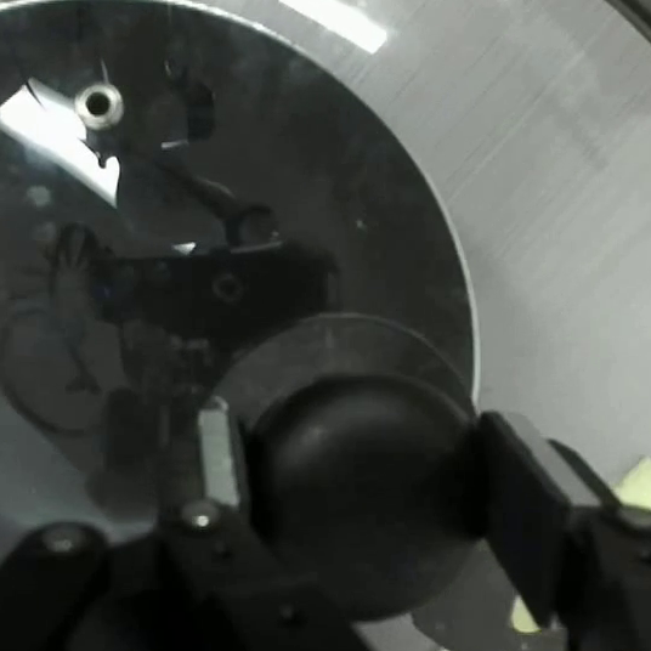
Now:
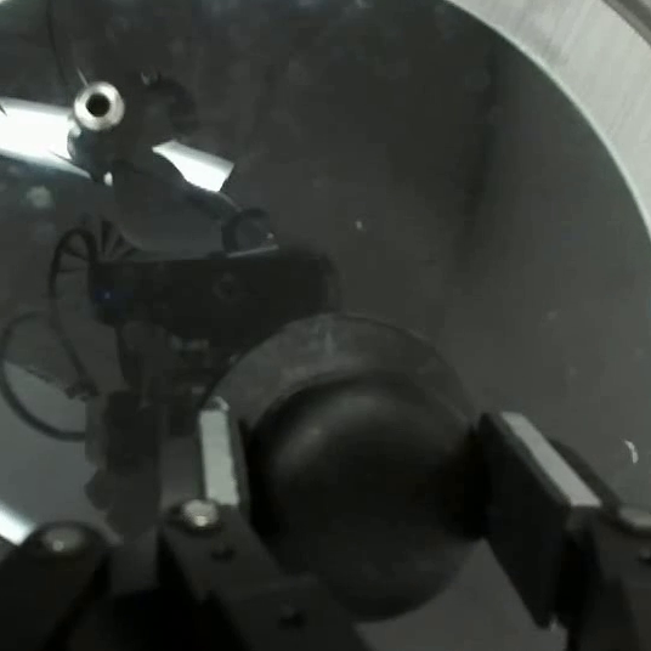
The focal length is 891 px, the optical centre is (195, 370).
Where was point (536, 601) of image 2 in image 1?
on the gripper
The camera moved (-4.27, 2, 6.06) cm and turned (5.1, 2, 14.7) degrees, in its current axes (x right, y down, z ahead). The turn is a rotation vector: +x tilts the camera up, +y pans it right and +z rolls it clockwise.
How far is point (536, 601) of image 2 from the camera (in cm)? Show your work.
In image 1: it moves with the camera, so can't triangulate
Depth by eye ≈ 14.2 cm
